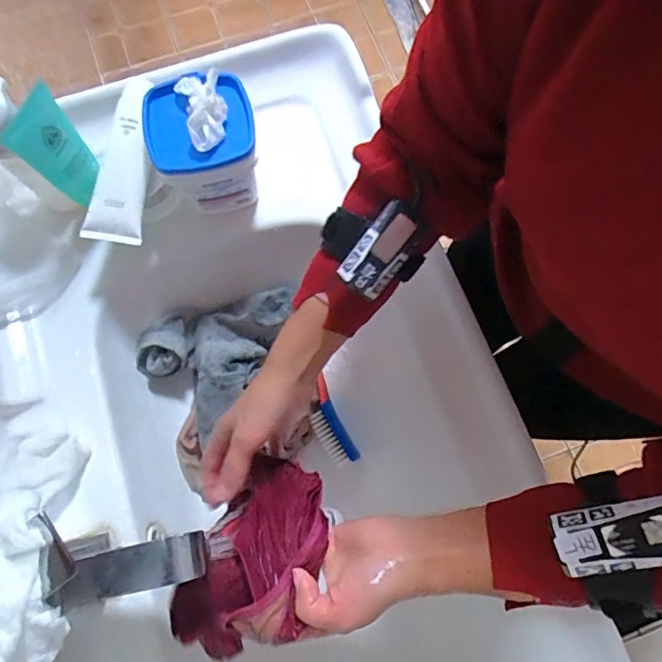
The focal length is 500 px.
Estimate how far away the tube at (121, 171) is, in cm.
46.3
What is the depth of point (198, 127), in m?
0.42
